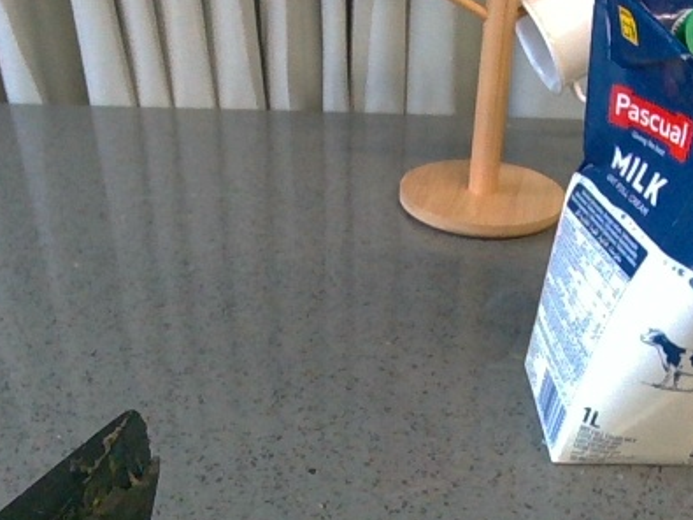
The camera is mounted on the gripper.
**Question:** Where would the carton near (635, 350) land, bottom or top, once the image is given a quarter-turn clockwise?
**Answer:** Bottom

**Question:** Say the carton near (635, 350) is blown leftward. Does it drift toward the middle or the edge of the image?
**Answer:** The middle

